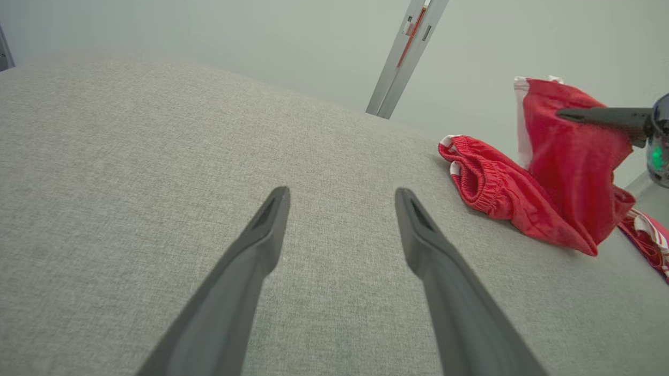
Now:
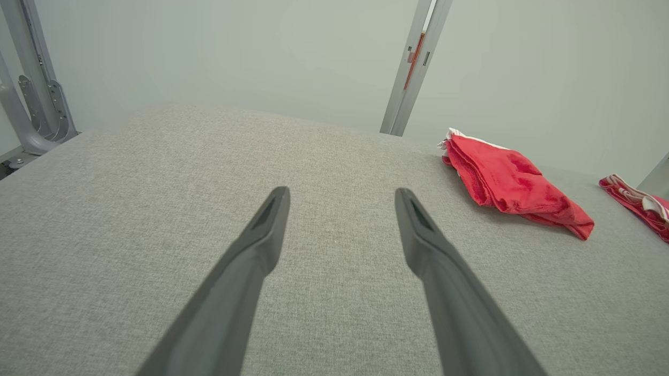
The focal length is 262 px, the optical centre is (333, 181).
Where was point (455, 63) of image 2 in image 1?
[456, 43]
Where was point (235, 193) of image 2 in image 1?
[159, 178]
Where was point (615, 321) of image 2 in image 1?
[606, 371]
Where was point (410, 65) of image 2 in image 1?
[408, 38]
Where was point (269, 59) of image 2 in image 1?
[246, 11]
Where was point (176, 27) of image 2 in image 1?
out of view
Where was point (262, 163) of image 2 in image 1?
[207, 139]
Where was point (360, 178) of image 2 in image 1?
[332, 170]
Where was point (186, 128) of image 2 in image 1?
[117, 82]
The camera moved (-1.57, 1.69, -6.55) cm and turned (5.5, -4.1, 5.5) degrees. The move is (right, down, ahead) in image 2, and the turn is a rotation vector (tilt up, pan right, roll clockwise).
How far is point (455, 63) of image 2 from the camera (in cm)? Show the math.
Match in image 1: (456, 43)
Lens distortion: small
With the camera's turn undone = (456, 43) rotated by (-5.5, 4.1, -5.5) degrees = (461, 58)
Shift in x = 461 - 455 = 6 px, too small to triangulate
Depth by eye ≈ 70.5 cm
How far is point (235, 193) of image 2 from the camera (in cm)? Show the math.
Match in image 1: (159, 178)
Lens distortion: small
With the camera's turn undone = (159, 178) rotated by (-5.5, 4.1, -5.5) degrees = (185, 218)
Shift in x = 185 - 235 = -50 px
Pixels from centre = 185 - 333 = -148 px
Depth = (focal length × move right - pixels from centre × move ahead) / shift = (262 × (-1.57) - (-148) × (-6.55)) / (-50) = (-411.34 - 969.4) / (-50) = -1380.74 / (-50) = 27.6 cm
